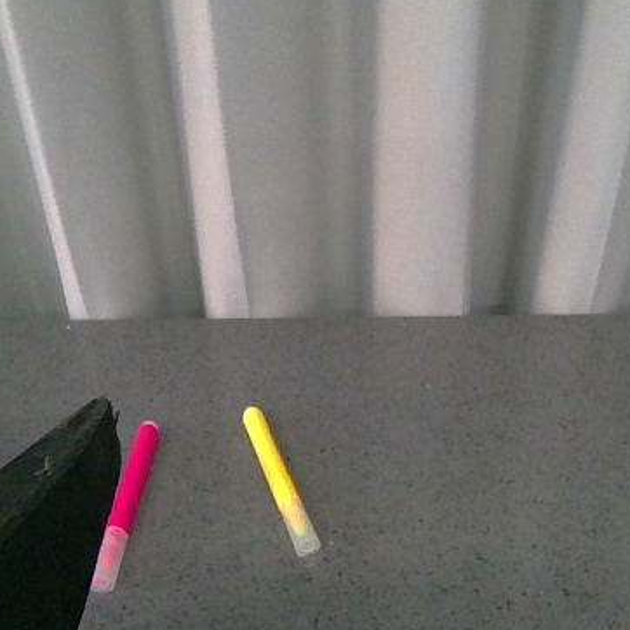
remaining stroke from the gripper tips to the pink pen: 235 millimeters.
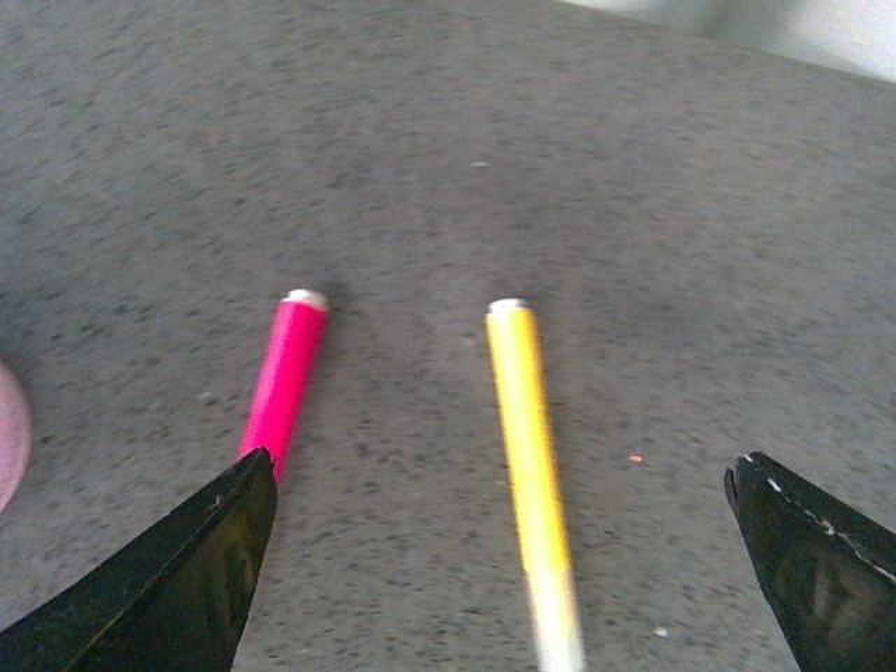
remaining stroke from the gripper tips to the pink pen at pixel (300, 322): 103 millimeters.
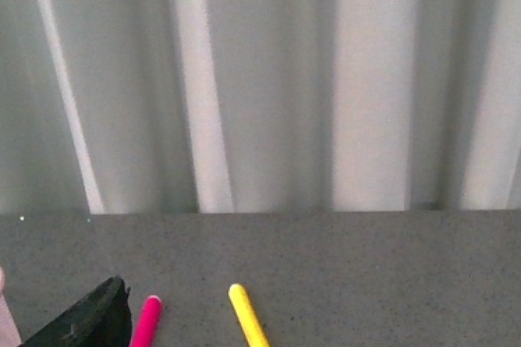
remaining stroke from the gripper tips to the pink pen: 256 millimeters.
